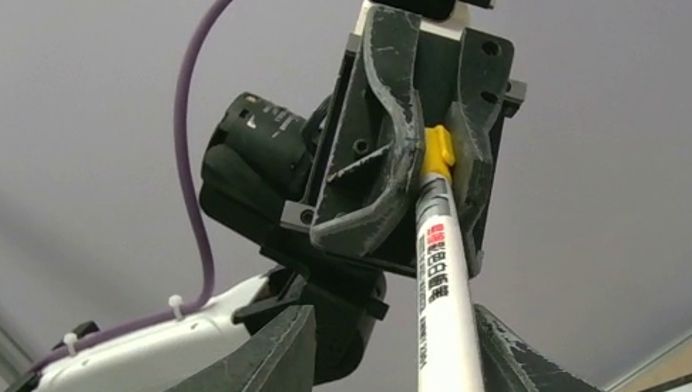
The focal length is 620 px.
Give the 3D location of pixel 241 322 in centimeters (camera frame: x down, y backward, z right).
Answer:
(7.5, -36.7, -6.1)

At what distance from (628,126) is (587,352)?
284 millimetres

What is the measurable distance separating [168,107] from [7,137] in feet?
0.574

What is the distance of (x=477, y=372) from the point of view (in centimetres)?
9.3

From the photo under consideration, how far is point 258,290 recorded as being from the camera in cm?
38.0

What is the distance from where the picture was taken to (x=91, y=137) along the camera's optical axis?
0.689 m

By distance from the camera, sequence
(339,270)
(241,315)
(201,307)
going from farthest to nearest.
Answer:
(201,307) → (241,315) → (339,270)

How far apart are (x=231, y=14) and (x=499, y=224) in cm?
37.7

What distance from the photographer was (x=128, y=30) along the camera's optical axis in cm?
66.6

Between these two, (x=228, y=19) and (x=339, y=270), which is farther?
(x=228, y=19)

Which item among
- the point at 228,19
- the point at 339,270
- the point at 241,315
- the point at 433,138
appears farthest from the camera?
the point at 228,19

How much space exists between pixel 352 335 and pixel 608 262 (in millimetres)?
493

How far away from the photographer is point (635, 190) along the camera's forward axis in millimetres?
707

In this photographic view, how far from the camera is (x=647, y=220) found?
71.5 cm

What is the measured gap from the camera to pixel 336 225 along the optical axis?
19.9 centimetres

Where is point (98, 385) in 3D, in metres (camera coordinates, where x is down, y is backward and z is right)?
(0.124, -0.410, -0.160)

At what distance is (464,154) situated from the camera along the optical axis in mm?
169

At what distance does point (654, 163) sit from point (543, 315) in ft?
0.735

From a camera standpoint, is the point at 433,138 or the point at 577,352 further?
the point at 577,352

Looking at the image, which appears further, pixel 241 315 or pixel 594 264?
pixel 594 264

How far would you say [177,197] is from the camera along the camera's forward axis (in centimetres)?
70.3

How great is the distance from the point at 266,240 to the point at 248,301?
2.26 inches

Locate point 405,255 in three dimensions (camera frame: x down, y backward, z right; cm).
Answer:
(2.2, -22.7, 2.2)
